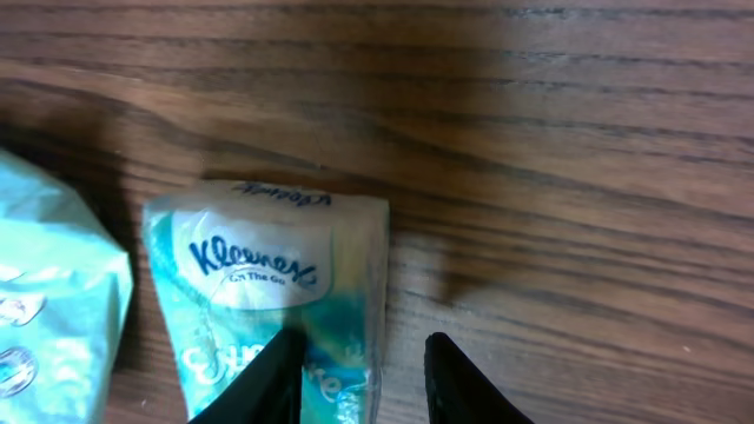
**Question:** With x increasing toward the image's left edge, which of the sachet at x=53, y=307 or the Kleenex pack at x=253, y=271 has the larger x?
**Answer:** the sachet

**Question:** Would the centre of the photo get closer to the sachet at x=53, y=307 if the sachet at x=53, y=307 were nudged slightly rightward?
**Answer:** yes

